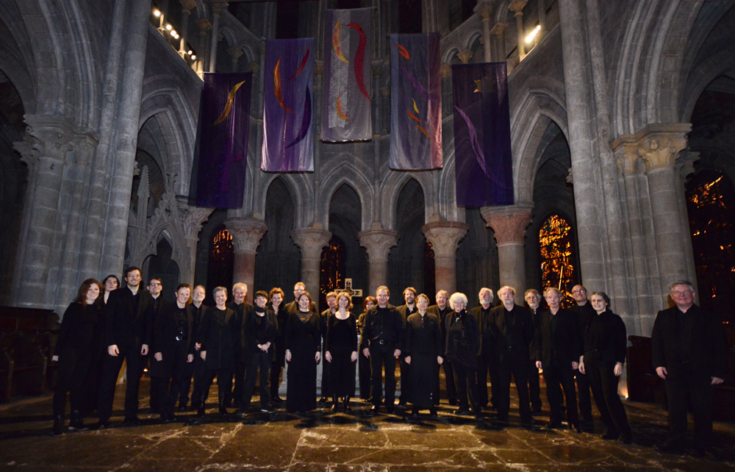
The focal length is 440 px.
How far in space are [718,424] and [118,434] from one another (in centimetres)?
633

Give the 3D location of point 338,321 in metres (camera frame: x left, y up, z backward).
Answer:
(0.37, -1.08, -5.53)

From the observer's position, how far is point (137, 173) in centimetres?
929

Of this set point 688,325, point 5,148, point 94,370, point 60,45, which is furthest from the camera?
point 5,148

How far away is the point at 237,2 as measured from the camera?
14141 mm

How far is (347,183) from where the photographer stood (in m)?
15.4

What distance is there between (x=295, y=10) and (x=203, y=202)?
10237 millimetres

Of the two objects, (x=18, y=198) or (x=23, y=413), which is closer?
(x=23, y=413)

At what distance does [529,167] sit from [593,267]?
4979 mm

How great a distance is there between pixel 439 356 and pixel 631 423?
221 centimetres

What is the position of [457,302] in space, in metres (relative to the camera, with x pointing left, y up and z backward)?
(-1.08, -0.80, -5.29)

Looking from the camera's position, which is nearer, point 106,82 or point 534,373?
point 534,373

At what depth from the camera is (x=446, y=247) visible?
13383mm

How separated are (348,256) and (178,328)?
573 inches

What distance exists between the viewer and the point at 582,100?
26.3 feet

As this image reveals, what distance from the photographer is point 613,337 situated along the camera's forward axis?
14.0 ft

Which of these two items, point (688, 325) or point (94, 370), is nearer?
point (688, 325)

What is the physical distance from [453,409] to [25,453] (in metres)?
4.46

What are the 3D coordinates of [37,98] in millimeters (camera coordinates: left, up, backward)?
(5804, 2427, -7738)

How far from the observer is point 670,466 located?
134 inches

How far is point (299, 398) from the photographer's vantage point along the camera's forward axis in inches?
209

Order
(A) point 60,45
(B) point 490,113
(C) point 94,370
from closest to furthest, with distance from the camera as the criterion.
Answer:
(C) point 94,370, (A) point 60,45, (B) point 490,113

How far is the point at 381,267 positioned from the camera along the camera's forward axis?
14.5 metres
